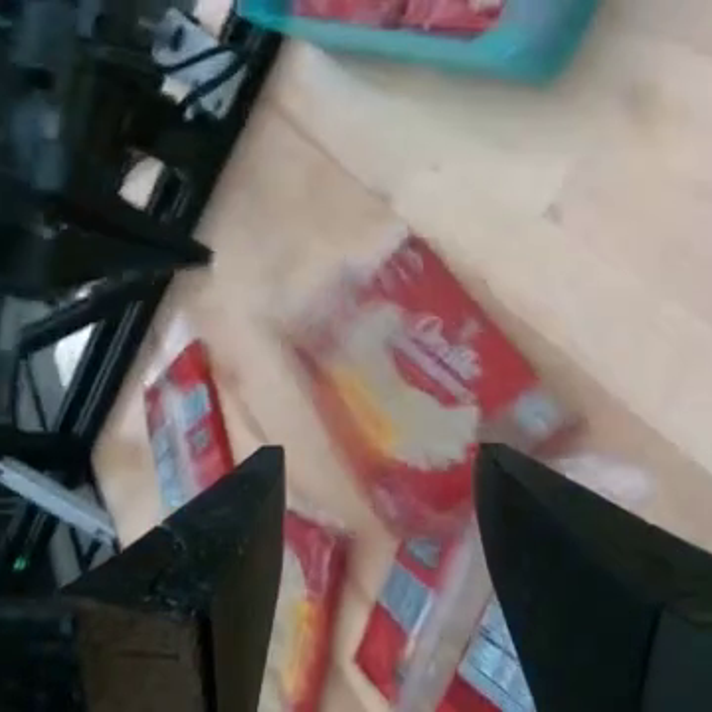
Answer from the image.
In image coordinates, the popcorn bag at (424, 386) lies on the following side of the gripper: right.
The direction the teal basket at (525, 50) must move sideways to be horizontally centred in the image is left.
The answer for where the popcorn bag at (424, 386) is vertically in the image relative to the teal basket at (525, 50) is down.
